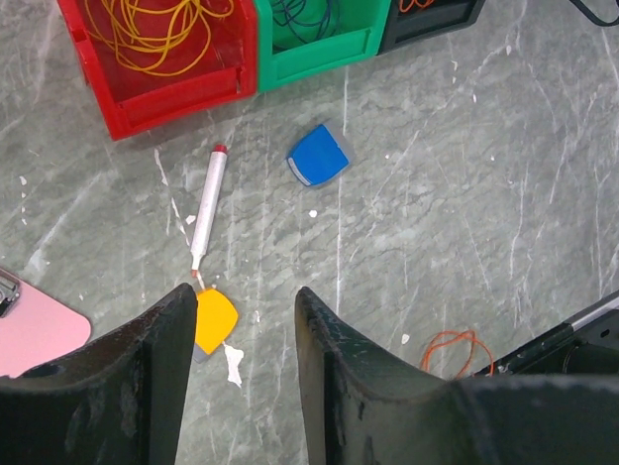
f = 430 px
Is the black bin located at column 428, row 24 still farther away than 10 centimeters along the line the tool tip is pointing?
Yes
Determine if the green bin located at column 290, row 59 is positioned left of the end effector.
No
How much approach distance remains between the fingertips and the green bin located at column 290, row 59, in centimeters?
24.2
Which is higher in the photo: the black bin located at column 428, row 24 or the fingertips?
The black bin located at column 428, row 24
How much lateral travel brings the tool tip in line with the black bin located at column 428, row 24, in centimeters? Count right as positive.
15.4
